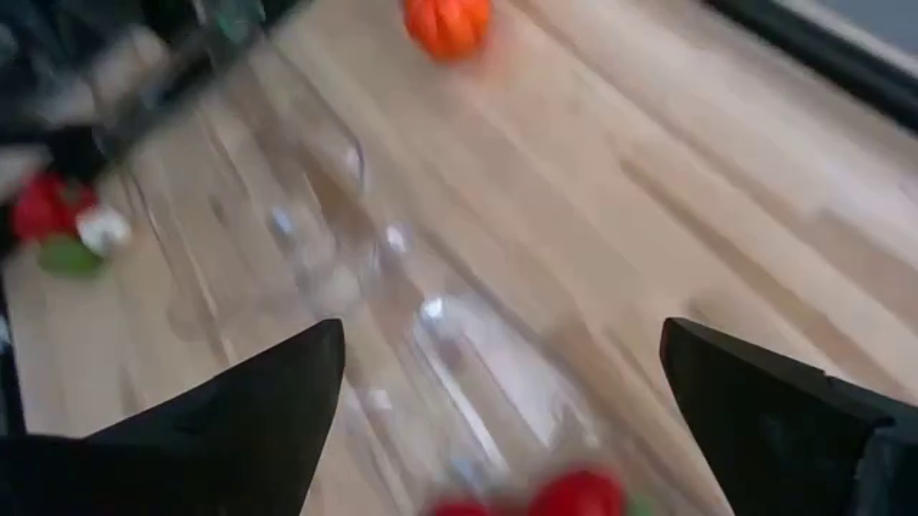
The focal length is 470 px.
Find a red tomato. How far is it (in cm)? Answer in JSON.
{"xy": [581, 493], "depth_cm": 25.9}
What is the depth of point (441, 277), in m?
0.369
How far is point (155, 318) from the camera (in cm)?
45.3
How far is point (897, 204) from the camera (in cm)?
28.5
